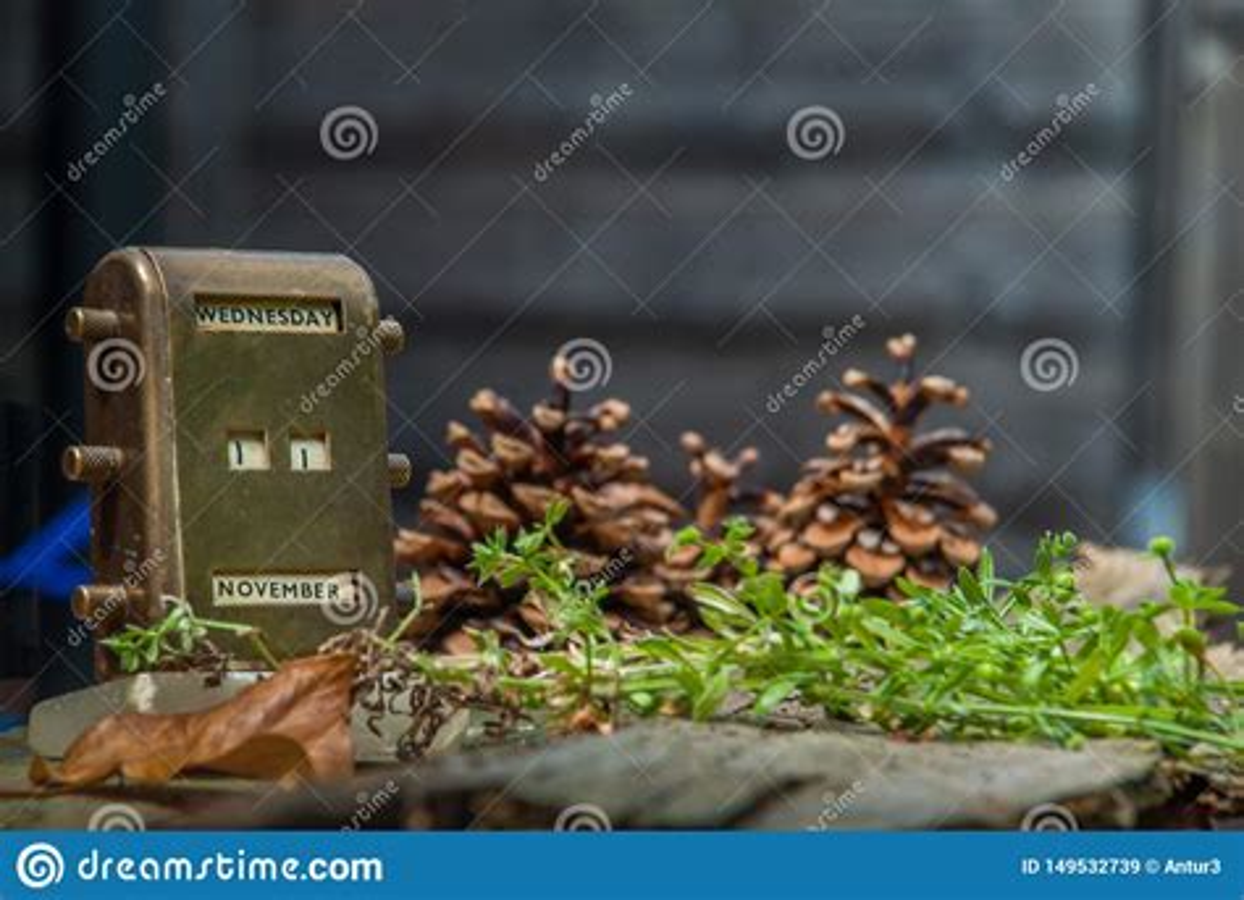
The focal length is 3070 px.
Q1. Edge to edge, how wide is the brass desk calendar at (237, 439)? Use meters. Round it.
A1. 0.06 m, roughly.

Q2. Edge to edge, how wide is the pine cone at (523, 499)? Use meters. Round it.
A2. 0.07 m, roughly.

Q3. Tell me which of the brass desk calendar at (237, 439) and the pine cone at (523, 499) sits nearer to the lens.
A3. The brass desk calendar is closest.

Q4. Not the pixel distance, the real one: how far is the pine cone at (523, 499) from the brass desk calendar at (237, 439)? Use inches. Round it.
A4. My estimate is 9 in.

